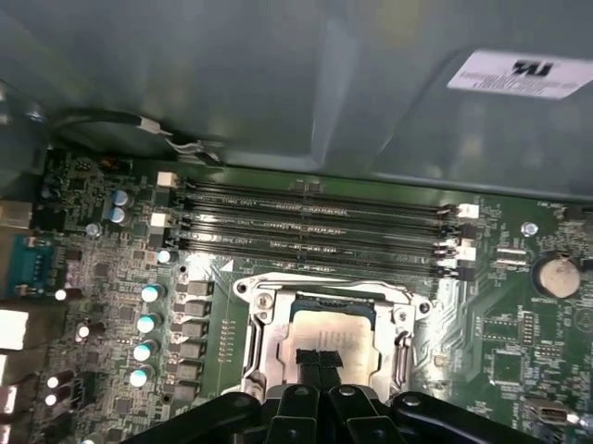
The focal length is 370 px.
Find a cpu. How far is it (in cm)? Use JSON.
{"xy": [335, 317], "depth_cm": 18.3}
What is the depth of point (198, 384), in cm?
18.8
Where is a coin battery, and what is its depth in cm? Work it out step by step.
Position in the image: (556, 275)
Endpoints: (553, 298), (558, 253)
Span in the image = √((558 − 553)² + (298 − 253)²) = 45 px
Physical span ≈ 2.3 cm
Distance from the camera = focal length × physical span / span in the image = 370 × 2.3 / 45 = 18.9 cm
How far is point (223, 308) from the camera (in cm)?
19.1
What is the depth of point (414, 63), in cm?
8.6
